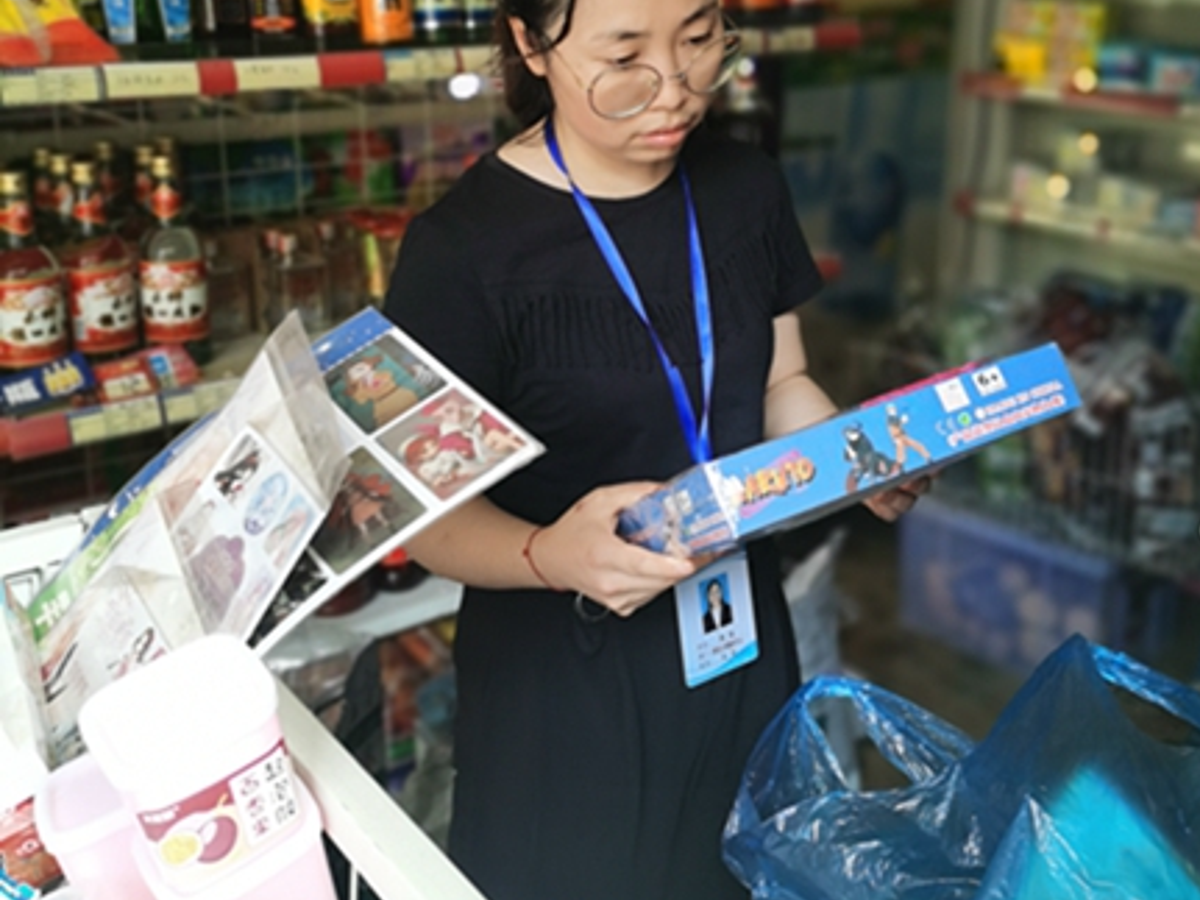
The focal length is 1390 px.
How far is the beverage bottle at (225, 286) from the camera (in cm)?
185.2
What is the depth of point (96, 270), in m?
1.556
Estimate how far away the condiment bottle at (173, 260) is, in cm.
162.3
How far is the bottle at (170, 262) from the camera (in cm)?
162.3
